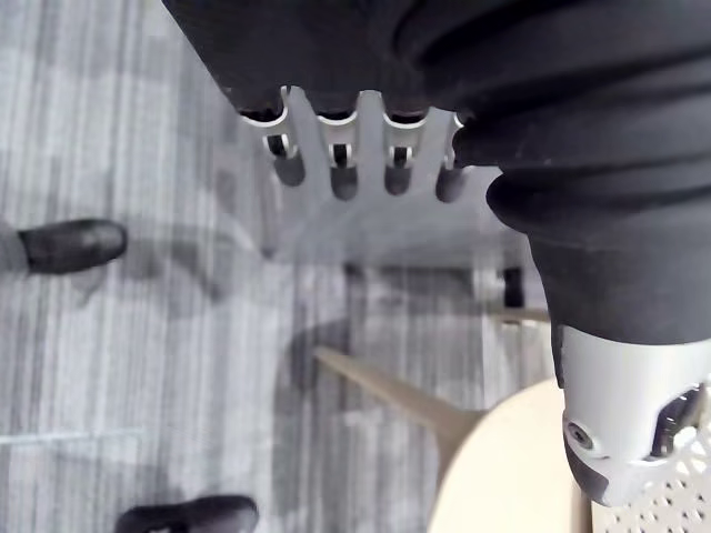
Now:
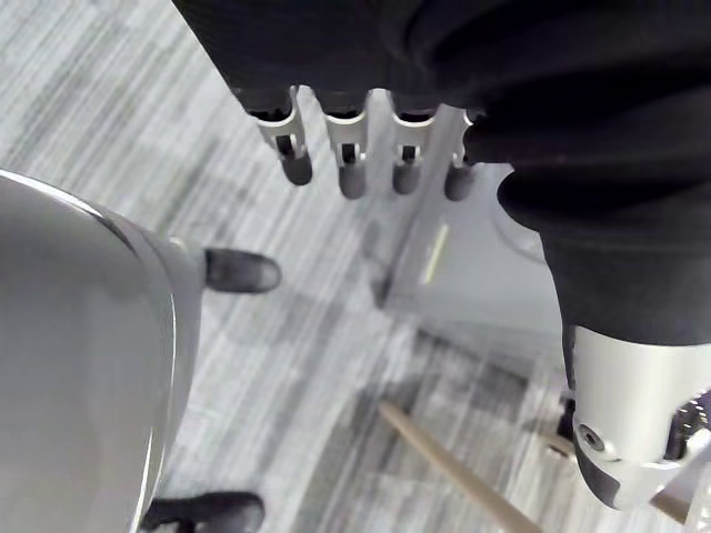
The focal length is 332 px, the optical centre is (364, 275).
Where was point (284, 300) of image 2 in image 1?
[161, 291]
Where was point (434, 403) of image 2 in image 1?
[372, 327]
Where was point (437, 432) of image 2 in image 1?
[385, 352]
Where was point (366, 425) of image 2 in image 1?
[308, 377]
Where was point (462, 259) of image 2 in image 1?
hidden
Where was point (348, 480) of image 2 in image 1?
[311, 433]
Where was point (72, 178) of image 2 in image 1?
out of view
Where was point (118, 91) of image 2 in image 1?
out of view
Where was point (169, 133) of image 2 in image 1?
out of view
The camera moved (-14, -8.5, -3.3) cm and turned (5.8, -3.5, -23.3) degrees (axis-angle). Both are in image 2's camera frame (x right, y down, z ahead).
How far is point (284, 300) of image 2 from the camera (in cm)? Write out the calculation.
In image 1: (161, 291)
Lens distortion: small
Without the rotation = (161, 291) rotated by (-5.8, 3.5, 23.3) degrees = (191, 248)
Parallax in x = 191 - 284 = -93 px
Pixels from centre = 191 - 364 = -173 px
Depth = (focal length × move right - pixels from centre × move ahead) / parallax = (332 × (-14) - (-173) × (-3.3)) / (-93) = (-4648 - 570.9) / (-93) = -5218.9 / (-93) = 56.1 cm
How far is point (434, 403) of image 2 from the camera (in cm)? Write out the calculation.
In image 1: (372, 327)
Lens distortion: small
Without the rotation = (372, 327) rotated by (-5.8, 3.5, 23.3) degrees = (364, 364)
Parallax in x = 364 - 434 = -70 px
Pixels from centre = 364 - 364 = 0 px
Depth = (focal length × move right - pixels from centre × move ahead) / parallax = (332 × (-14) - 0 × (-3.3)) / (-70) = (-4648 - 0) / (-70) = -4648 / (-70) = 66.4 cm
